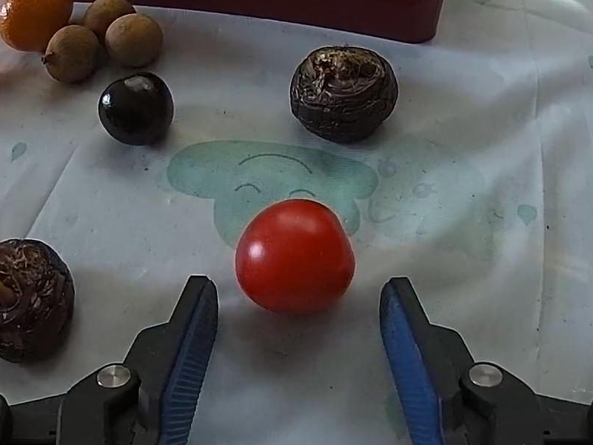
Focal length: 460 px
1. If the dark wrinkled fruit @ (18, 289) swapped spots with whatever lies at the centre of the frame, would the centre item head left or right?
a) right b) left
b
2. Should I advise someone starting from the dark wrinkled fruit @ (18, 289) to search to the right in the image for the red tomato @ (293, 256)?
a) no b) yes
b
